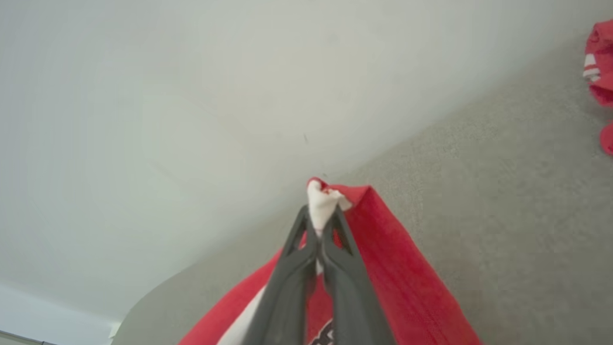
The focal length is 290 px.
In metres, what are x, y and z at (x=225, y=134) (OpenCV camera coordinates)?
(-0.135, -0.062, 0.502)

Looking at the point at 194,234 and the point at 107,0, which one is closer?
the point at 107,0

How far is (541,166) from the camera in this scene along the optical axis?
0.608ft

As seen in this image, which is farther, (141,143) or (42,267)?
(42,267)

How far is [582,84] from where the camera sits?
207 millimetres

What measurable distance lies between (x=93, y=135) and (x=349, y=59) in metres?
0.445

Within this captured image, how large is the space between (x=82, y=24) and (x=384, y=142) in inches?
18.23

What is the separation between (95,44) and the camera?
425mm

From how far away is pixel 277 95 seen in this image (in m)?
0.457

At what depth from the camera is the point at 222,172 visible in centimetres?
55.1

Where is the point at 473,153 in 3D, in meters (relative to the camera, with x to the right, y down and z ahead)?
(0.142, -0.017, 0.234)

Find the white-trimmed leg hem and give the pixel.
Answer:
[323,196]

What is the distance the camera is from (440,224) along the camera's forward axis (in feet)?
0.687

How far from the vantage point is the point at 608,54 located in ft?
0.566

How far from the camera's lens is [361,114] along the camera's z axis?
46.8 centimetres

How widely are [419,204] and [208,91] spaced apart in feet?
1.186

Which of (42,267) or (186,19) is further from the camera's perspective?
(42,267)

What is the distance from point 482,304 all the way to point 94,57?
21.55 inches
